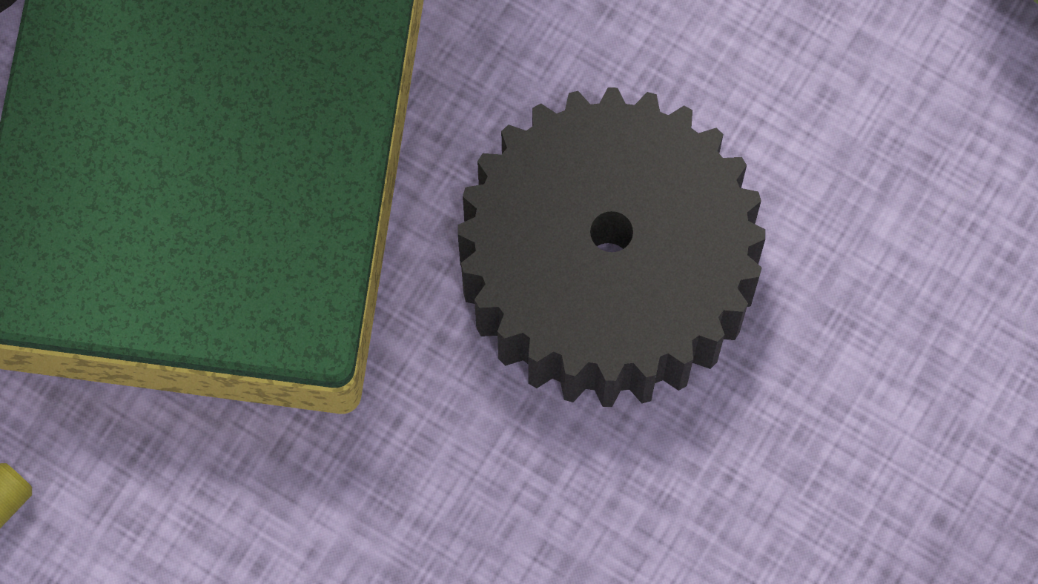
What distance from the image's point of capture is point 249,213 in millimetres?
461

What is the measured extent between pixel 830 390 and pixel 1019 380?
0.111 feet

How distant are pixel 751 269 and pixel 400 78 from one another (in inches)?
2.77

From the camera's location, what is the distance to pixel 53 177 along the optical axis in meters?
0.463

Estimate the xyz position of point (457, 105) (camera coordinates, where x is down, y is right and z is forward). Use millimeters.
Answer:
(-34, -11, 494)

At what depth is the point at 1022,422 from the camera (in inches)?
18.77

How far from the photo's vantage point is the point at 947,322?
1.582 feet

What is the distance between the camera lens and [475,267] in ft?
1.528

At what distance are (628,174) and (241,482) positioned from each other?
8.7 centimetres

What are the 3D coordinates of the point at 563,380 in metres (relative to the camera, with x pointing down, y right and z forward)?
(0.016, 0.008, 0.470)

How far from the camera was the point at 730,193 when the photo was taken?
470 mm

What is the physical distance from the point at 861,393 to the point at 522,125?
0.260ft

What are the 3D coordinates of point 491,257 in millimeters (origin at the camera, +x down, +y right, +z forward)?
(-6, -5, 466)

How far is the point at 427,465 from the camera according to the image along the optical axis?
0.475 metres

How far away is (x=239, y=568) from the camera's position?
0.470m

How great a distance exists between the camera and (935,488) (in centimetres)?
47.3

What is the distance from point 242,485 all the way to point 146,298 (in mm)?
40

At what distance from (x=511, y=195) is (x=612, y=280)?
0.077ft
